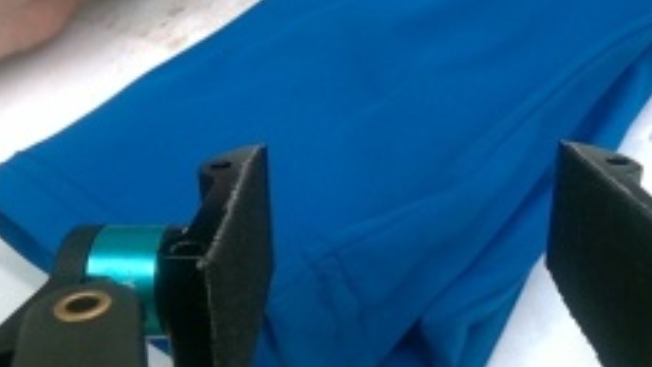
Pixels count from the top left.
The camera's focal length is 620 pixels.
<question>Is the separation between pixel <81, 38> and the camera under 200 mm? Return a boolean.</question>
<answer>false</answer>
<question>closest to cam between pixel <140, 365> and pixel <132, 41>?</question>
<answer>pixel <140, 365></answer>
<question>What's the range from the camera to pixel <633, 98>?</question>
<answer>about 186 mm</answer>
<question>Of pixel <306, 12> and pixel <229, 254>, is the latter farther from the camera? Return a boolean.</question>
<answer>false</answer>
<question>What's the distance to pixel <163, 109> from the camera position?</question>
<answer>about 215 mm</answer>
<question>Roughly how far is pixel <633, 98> from pixel <132, 41> in the actual scene?</question>
<answer>about 204 mm</answer>
<question>Any idea how far pixel <140, 365> is from pixel <229, 254>?</question>
<answer>about 26 mm</answer>
